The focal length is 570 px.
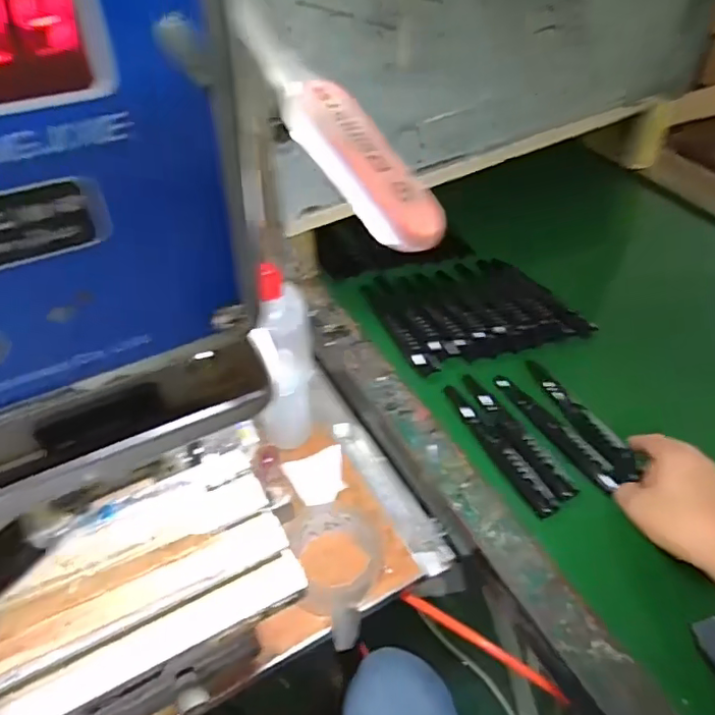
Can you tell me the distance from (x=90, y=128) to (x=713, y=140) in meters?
1.92

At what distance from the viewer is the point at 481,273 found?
832 mm

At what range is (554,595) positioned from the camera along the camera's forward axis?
1.626 ft

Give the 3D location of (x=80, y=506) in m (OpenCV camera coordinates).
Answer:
(-0.216, 0.116, 0.448)

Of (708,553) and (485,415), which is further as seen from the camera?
(485,415)

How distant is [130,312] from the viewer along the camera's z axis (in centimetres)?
15.0

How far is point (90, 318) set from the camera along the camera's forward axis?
0.14 metres

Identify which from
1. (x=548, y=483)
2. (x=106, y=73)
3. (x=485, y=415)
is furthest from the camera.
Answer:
(x=485, y=415)

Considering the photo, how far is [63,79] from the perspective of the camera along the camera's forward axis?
10.5 centimetres

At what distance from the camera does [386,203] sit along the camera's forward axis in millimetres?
200

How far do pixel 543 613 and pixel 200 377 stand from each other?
0.41 meters

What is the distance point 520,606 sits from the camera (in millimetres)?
497

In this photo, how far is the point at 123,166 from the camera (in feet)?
0.40

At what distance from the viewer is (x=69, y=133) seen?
112mm

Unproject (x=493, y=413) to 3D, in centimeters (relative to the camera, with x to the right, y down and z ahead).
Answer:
(15.1, 6.2, 63.9)

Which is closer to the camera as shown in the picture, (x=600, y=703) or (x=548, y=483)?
(x=600, y=703)

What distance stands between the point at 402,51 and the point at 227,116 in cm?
61.2

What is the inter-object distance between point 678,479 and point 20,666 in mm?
507

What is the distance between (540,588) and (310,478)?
0.27 m

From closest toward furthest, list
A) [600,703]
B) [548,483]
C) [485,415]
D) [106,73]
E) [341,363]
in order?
[106,73]
[600,703]
[548,483]
[485,415]
[341,363]

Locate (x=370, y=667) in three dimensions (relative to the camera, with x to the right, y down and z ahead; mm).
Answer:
(14, 338, 625)

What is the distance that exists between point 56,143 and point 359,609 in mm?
530

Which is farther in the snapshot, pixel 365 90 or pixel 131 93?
pixel 365 90
